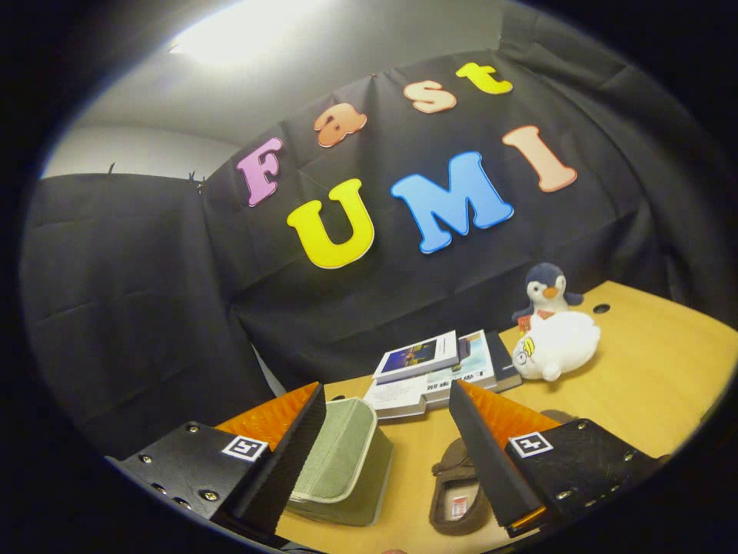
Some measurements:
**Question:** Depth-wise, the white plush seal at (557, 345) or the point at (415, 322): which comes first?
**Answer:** The white plush seal at (557, 345).

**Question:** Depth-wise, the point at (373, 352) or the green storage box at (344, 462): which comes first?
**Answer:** The green storage box at (344, 462).

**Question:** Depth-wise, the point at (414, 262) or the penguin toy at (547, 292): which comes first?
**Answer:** The penguin toy at (547, 292).

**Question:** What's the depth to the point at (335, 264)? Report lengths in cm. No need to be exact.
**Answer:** 96 centimetres.

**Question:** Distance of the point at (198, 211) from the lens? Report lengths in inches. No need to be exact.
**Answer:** 45 inches.

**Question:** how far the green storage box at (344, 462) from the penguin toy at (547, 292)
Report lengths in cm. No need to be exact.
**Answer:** 56 centimetres.

